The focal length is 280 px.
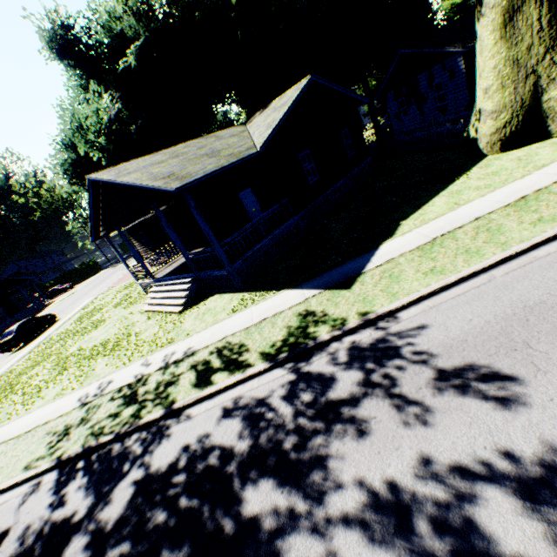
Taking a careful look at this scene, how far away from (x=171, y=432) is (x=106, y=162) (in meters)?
26.6

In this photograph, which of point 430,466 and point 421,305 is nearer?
point 430,466

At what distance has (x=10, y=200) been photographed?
218ft

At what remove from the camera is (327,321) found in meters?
6.71

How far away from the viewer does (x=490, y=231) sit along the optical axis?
694cm

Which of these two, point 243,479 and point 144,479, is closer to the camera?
point 243,479

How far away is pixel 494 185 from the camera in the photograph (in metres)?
9.37

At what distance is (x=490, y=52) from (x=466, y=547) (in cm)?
1524

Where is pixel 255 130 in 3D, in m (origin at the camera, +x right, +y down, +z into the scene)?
(-1.20, -7.75, 14.55)

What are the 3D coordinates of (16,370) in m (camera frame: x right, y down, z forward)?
(-15.54, 5.46, 16.55)

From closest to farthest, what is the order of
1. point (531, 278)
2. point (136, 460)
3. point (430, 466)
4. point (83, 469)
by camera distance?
point (430, 466)
point (531, 278)
point (136, 460)
point (83, 469)

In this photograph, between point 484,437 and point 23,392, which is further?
point 23,392

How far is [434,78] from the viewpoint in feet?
64.8

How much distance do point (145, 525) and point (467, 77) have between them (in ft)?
82.6

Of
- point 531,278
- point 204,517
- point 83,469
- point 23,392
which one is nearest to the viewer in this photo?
point 204,517

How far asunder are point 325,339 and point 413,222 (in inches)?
240

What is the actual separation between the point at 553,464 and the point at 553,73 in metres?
13.3

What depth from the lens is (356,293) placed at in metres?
7.21

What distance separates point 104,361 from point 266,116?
14.2 m

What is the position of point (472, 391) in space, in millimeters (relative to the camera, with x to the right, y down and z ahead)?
(2730, 1589, 3926)

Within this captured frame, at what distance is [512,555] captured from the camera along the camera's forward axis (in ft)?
8.28

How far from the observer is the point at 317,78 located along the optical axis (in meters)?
15.0

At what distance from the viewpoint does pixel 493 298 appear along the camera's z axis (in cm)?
522
